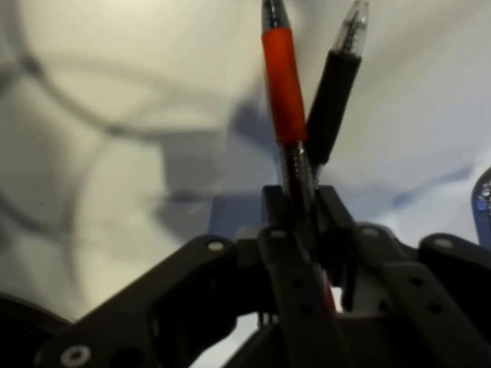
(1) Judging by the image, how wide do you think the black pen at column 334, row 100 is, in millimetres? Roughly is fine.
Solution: I'd put it at 11 mm.
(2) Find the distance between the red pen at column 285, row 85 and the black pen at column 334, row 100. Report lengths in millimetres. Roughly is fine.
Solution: I get 19 mm.
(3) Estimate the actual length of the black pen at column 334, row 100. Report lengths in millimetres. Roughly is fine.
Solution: About 64 mm, I think.
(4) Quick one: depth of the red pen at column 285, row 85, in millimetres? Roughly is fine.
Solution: 141 mm from the camera.
